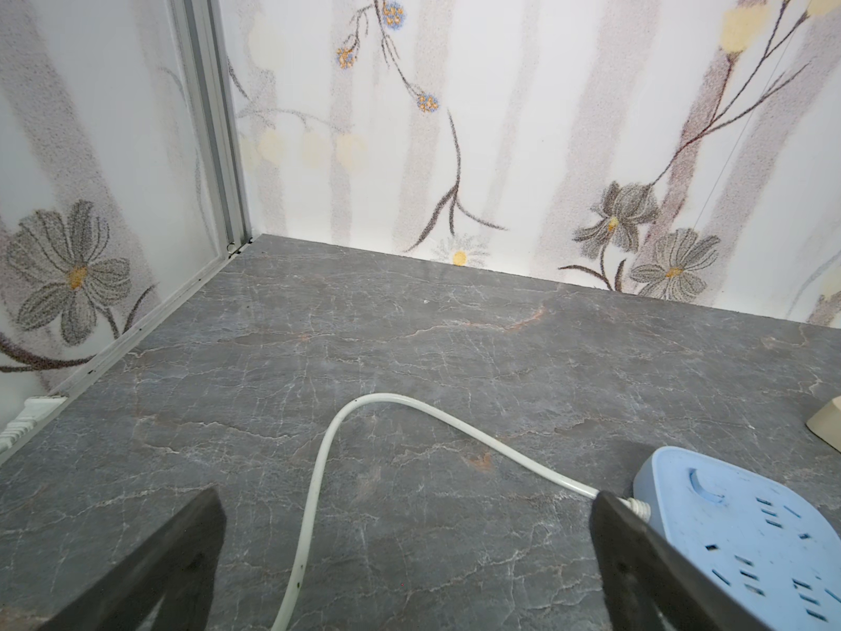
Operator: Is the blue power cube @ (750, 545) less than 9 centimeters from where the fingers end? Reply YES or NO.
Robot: NO
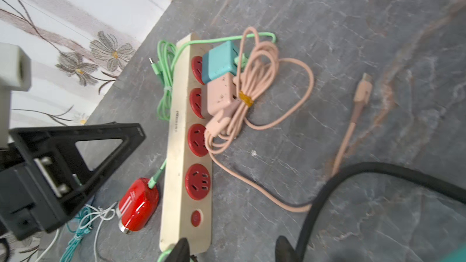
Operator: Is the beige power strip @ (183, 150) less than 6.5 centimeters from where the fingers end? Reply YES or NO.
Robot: NO
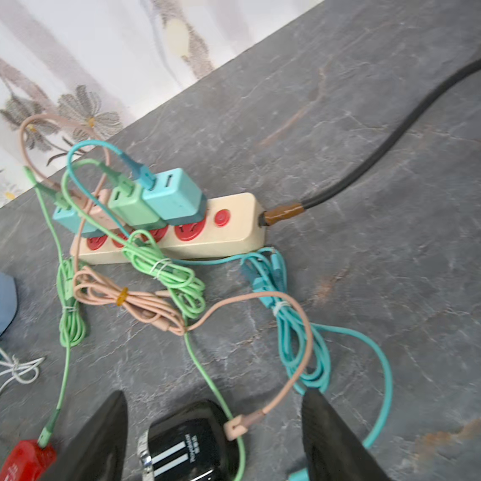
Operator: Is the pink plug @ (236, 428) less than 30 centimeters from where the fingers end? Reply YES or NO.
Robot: YES
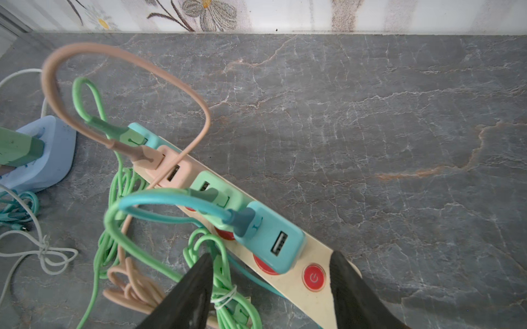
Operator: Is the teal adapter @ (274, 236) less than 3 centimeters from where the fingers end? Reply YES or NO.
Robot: YES
